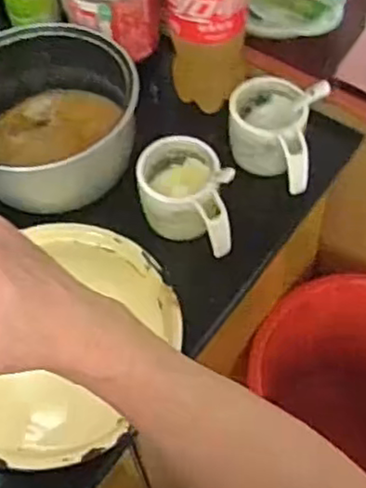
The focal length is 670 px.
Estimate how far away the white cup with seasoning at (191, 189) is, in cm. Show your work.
Opposite edges: (185, 135), (185, 241)
Real size ≈ 10.8 cm
Apparent size = 241 - 135 = 106 px
Distance from the camera = focal length × real size / apparent size = 670 × 10.8 / 106 = 68.3 cm
